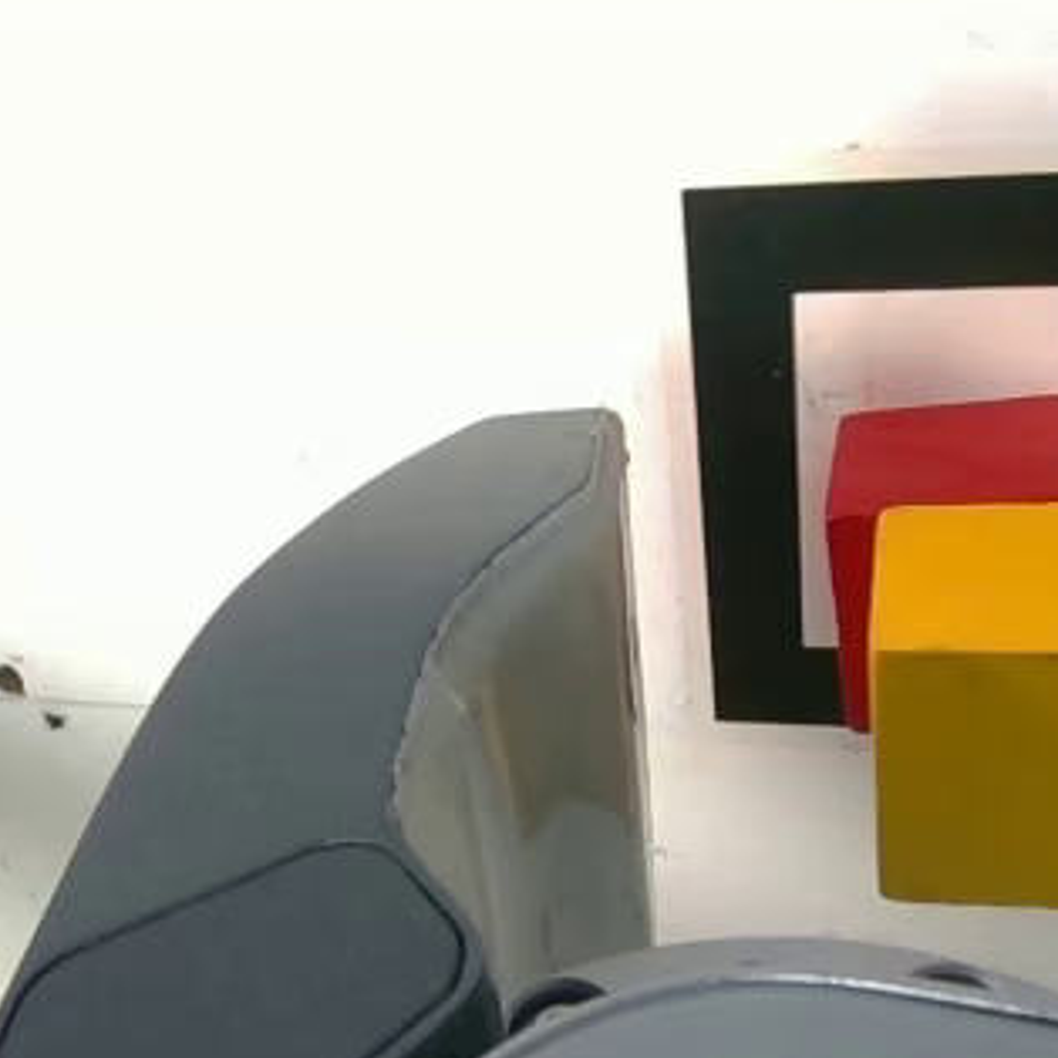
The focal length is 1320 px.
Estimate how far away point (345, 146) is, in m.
0.228
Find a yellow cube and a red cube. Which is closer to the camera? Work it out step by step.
Yellow cube: at (1046, 658), depth: about 15.8 cm
Red cube: at (1015, 449), depth: about 20.7 cm
Compare the depths: 15.8 < 20.7
Closer: yellow cube
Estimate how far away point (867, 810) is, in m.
0.270
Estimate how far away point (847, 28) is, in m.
0.203
